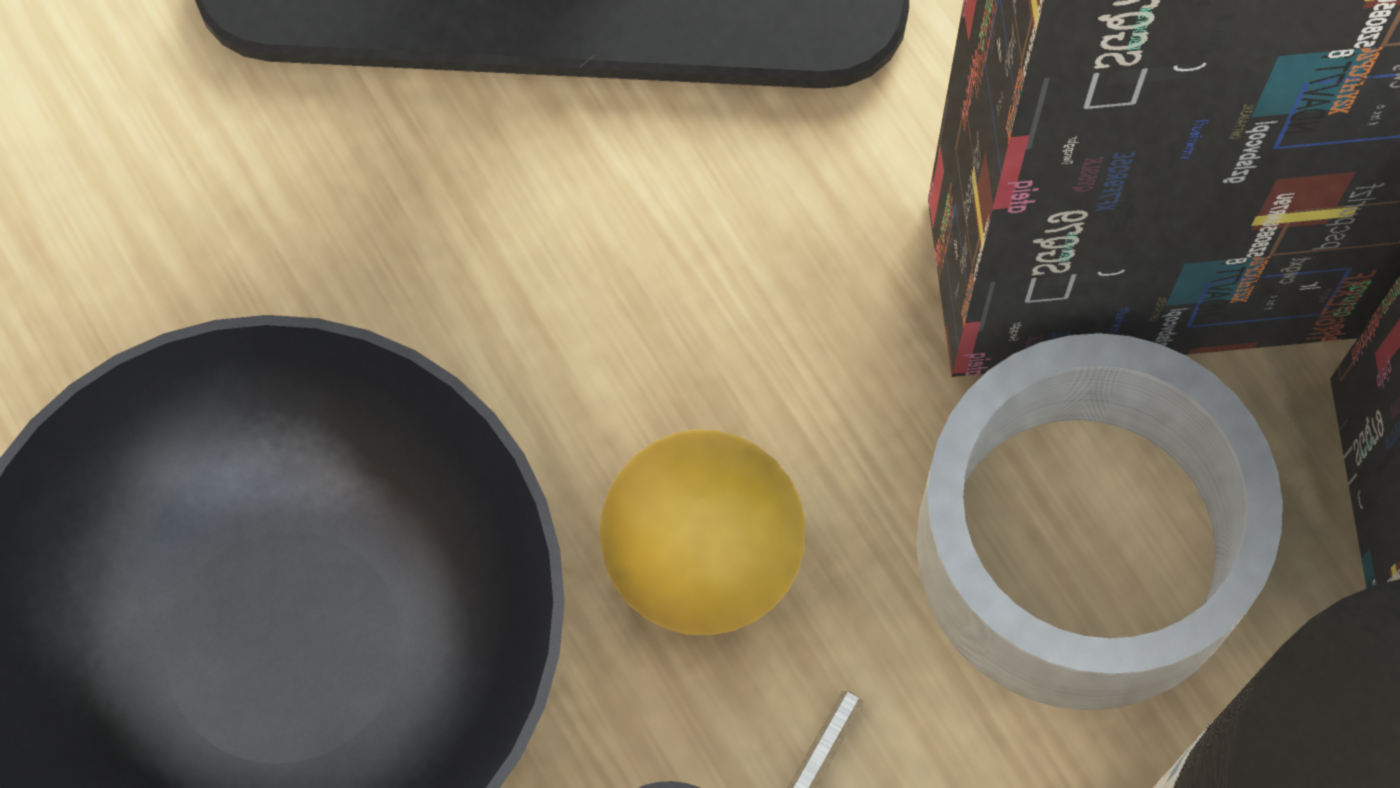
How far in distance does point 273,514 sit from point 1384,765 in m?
0.380

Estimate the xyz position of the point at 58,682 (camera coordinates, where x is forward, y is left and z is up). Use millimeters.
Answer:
(702, 177, -80)

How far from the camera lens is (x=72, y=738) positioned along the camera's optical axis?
69.6 cm

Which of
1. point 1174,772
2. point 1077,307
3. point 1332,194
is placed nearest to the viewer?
point 1174,772

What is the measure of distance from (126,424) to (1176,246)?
29.2 centimetres

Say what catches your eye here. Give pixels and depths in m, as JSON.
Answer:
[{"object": "bowl", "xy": [272, 571], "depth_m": 0.725}]

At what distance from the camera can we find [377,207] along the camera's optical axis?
0.765 metres

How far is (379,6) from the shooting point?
0.775 meters

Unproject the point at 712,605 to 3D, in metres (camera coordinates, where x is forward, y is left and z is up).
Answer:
(0.680, -0.003, -0.057)

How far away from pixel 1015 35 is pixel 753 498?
168 millimetres

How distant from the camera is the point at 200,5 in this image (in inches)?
30.60

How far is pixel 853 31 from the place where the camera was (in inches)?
30.32

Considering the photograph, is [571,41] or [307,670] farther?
[571,41]

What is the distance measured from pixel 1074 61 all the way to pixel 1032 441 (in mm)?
209

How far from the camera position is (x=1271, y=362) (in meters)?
0.745

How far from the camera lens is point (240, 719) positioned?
71.2 cm

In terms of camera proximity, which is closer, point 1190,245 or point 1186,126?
point 1186,126

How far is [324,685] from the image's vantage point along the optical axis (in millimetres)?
715
